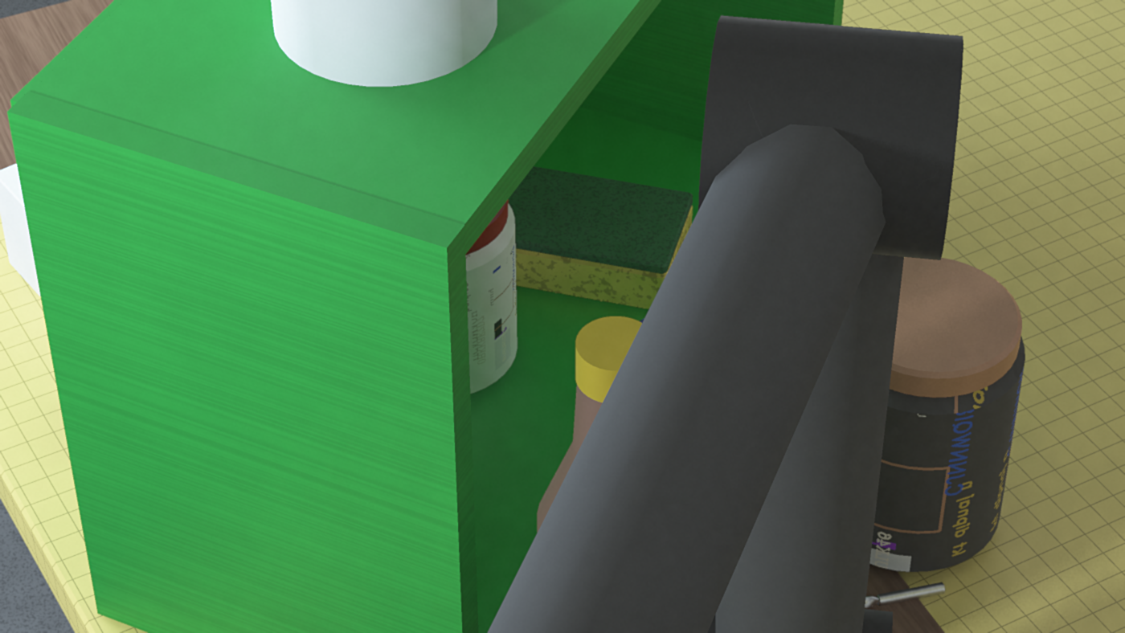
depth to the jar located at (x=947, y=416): 1116 mm.
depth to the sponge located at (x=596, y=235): 1297 mm.
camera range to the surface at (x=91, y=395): 1070 mm.
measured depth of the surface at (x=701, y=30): 1357 mm.
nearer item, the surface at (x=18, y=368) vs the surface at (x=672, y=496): The surface at (x=672, y=496).
